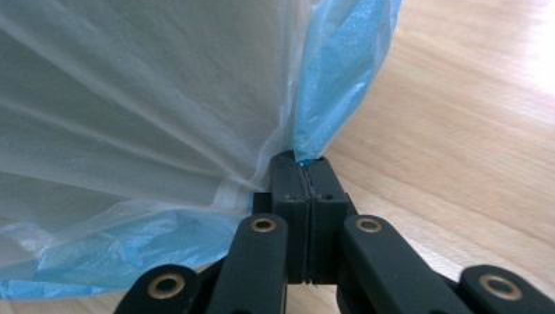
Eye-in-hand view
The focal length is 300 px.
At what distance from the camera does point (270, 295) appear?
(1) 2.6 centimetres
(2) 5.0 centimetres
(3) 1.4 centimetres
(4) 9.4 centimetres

2

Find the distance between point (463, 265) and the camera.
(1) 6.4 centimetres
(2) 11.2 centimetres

2

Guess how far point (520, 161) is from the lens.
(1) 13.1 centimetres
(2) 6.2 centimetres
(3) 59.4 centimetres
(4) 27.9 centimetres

1

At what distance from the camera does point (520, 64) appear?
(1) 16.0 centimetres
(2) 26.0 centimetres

1

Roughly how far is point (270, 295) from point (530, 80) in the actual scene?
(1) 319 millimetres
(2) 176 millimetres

2

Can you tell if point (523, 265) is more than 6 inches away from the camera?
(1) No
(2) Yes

1

